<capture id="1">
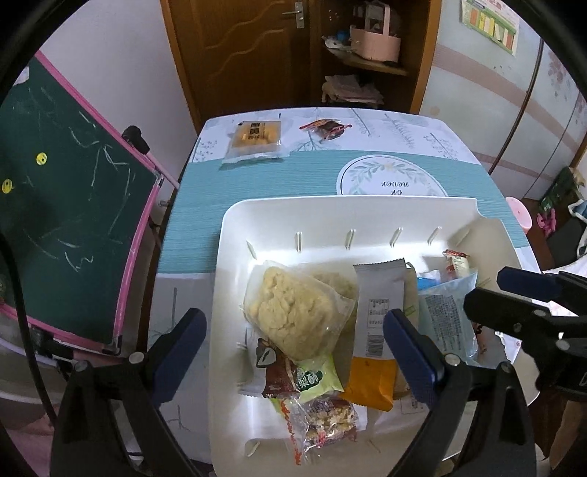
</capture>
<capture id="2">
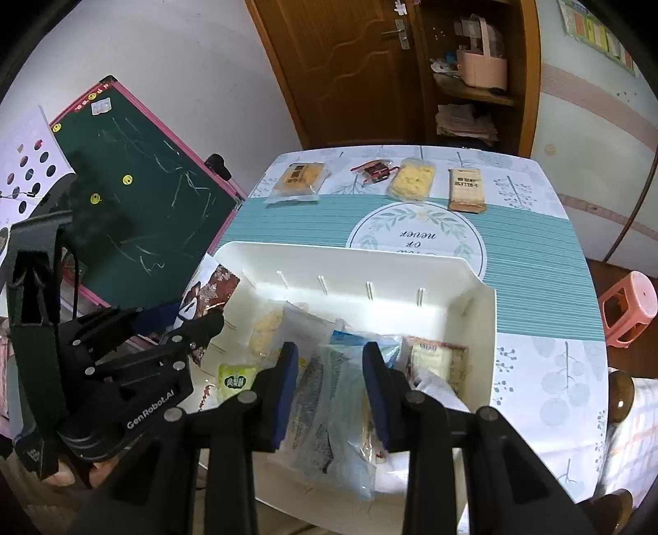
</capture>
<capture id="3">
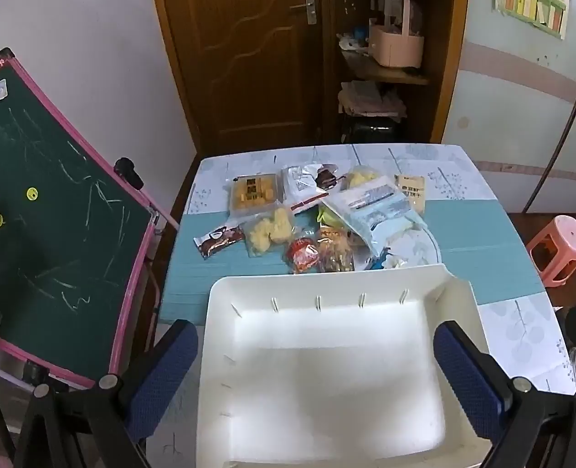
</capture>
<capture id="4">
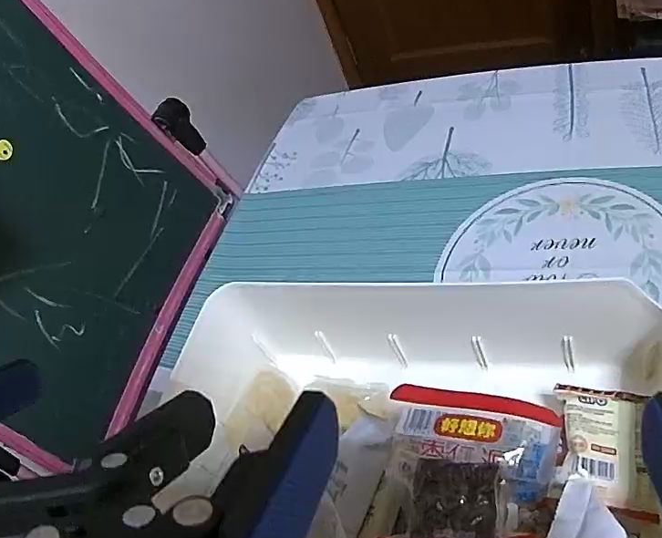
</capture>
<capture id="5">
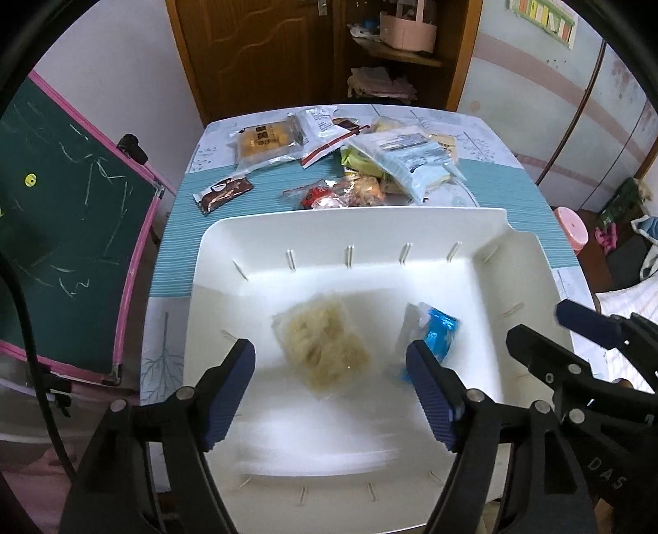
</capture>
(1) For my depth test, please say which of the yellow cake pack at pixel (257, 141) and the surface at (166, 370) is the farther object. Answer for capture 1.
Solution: yellow cake pack at pixel (257, 141)
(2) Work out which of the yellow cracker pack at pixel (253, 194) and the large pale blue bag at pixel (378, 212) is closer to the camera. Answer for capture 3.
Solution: large pale blue bag
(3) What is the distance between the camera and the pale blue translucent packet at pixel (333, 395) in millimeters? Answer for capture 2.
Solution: 187
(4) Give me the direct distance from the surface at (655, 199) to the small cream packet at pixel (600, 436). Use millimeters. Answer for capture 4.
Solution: 233
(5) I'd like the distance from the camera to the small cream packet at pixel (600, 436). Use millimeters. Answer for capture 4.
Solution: 276
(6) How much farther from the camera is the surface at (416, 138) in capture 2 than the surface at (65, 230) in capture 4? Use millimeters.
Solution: 622
